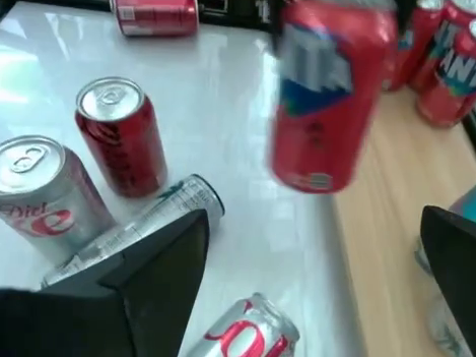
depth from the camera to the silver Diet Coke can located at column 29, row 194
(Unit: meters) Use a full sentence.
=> The depth of the silver Diet Coke can located at column 29, row 194 is 0.223 m.
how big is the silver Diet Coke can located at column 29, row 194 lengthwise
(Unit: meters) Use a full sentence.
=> The estimated length of the silver Diet Coke can located at column 29, row 194 is 0.102 m.
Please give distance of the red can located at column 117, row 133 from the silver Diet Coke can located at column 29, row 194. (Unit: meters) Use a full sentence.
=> The real-world distance between the red can located at column 117, row 133 and the silver Diet Coke can located at column 29, row 194 is approximately 0.078 m.
